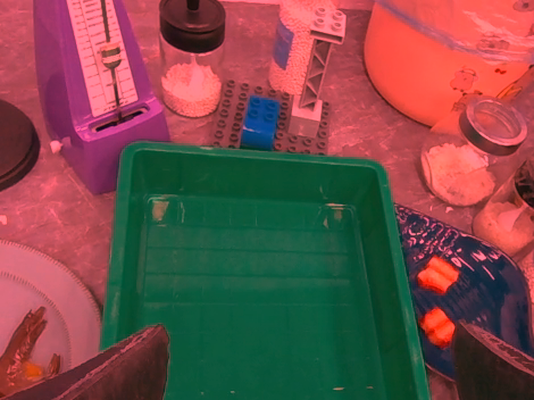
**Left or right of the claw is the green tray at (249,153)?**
left

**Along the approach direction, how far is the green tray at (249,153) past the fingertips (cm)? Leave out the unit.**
29.6

